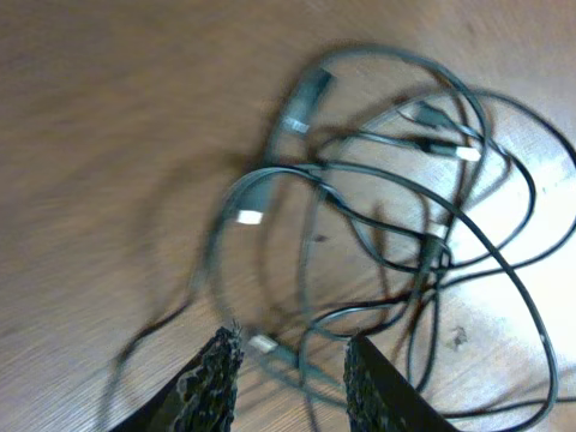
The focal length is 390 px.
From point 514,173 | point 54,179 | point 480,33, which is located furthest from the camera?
point 514,173

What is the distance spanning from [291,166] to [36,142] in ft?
0.386

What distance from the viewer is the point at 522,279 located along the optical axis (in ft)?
0.820

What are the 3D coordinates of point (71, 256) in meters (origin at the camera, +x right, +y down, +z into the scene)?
(-0.105, 0.020, 0.192)

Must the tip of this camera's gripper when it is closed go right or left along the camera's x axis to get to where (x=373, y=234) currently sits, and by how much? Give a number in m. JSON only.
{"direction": "right", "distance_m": 0.047}

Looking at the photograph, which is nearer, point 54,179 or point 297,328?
point 54,179

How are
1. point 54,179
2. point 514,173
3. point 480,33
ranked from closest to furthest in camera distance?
point 54,179, point 480,33, point 514,173

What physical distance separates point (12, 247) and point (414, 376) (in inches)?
9.41

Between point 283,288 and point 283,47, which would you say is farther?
point 283,288

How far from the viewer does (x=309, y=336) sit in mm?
227

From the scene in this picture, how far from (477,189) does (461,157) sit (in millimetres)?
23

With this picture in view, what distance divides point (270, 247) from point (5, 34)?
0.497 ft

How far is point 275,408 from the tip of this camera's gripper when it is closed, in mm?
162

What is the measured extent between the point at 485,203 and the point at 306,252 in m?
0.114

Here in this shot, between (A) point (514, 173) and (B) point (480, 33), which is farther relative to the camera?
(A) point (514, 173)

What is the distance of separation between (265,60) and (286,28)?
0.018 metres

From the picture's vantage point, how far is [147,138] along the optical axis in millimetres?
187

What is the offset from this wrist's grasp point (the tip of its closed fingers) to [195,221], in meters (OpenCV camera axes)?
(-0.049, -0.031, 0.105)

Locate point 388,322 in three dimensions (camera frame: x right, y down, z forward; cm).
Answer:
(6.1, 6.5, 23.6)

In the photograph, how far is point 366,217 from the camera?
0.714ft

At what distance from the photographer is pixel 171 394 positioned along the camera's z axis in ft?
0.213

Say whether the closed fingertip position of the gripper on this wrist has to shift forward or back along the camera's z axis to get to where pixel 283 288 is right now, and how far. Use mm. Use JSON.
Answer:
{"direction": "forward", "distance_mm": 123}

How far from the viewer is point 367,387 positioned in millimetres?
74

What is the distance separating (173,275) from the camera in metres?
0.204

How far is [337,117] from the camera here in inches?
7.98

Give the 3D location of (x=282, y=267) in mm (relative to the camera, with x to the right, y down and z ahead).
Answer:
(-3, 28, 215)

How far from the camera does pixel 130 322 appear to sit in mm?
205
